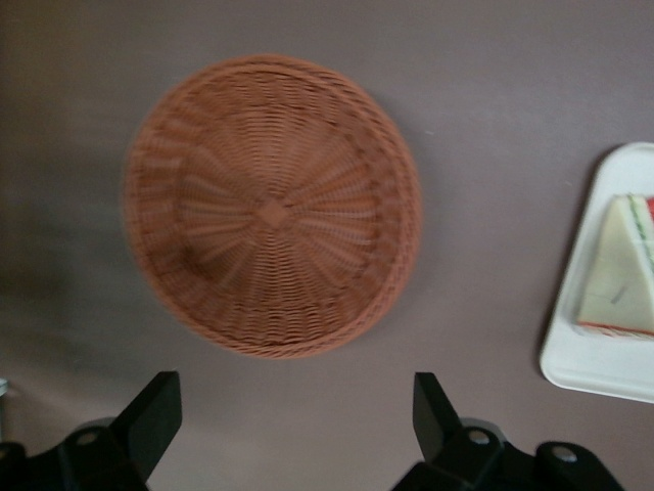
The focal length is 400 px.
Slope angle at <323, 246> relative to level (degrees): 3
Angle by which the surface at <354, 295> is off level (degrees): 58
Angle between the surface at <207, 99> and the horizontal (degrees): 63
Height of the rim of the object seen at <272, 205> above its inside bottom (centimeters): 4.5
